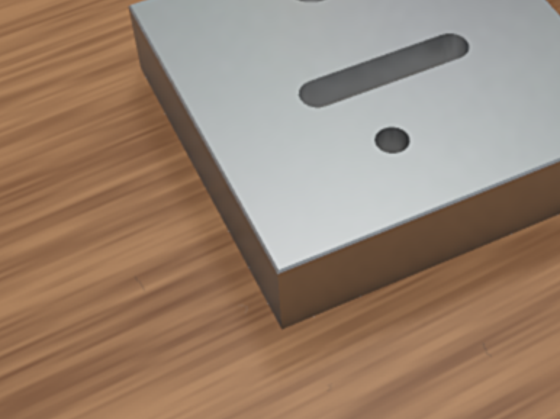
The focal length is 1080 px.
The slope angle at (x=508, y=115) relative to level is 0°.
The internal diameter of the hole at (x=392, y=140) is 0.8 centimeters.
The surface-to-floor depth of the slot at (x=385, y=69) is 0.9 centimeters.
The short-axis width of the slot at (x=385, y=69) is 0.9 centimeters.
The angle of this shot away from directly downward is 38°.
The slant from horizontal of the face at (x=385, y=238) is 89°.
